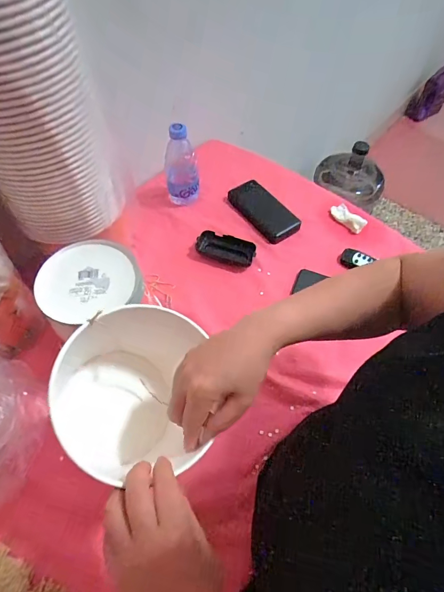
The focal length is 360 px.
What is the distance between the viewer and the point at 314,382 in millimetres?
558

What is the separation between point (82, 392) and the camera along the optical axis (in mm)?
426

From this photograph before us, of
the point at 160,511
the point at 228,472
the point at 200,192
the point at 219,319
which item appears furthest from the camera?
the point at 200,192

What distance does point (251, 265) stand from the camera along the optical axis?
0.662 meters

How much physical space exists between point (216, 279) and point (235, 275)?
0.035m

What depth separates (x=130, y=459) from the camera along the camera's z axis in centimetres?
43.0

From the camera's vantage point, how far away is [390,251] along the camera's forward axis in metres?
0.688

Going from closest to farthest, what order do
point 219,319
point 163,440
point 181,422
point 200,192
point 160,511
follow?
point 160,511 < point 181,422 < point 163,440 < point 219,319 < point 200,192

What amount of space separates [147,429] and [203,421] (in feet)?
0.441

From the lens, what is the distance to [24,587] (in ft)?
1.347

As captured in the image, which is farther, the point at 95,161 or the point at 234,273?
the point at 234,273

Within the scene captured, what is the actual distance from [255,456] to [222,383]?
0.764 feet

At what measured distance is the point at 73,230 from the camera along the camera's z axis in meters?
0.517

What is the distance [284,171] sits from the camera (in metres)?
0.782

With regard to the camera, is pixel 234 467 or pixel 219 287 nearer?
pixel 234 467

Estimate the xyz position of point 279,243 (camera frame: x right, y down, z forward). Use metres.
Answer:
(0.111, -0.102, 0.696)

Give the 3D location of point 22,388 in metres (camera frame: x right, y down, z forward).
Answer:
(-0.281, 0.130, 0.511)

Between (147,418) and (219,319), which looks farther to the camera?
(219,319)

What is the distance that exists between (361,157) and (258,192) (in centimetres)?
82.7

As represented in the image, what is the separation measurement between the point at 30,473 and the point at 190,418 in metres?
0.299

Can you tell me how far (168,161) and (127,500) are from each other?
22.37 inches

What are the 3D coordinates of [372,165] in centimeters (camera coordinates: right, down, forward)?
(59.1, -51.4, 140.8)

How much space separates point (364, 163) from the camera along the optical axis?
1.388 m
